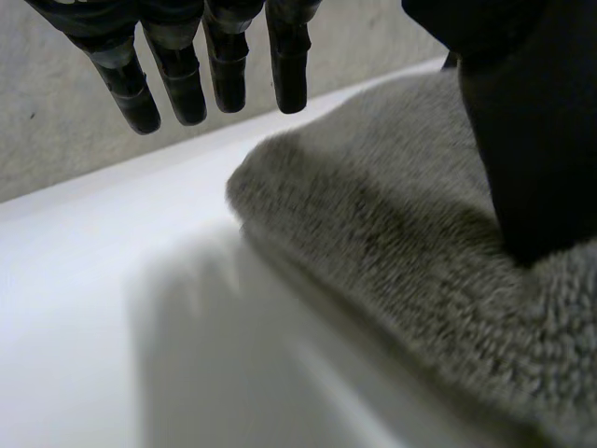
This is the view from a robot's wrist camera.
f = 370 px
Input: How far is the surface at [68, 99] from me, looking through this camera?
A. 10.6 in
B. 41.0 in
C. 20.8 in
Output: C
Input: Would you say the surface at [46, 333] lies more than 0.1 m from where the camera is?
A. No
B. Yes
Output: B
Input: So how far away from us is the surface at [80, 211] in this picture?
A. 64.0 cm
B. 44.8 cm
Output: B
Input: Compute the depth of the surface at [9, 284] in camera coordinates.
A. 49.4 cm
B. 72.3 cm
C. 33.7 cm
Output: C
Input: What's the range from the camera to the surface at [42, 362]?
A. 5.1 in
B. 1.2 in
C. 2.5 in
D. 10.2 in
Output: D
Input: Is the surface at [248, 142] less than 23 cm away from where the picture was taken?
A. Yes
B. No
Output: B
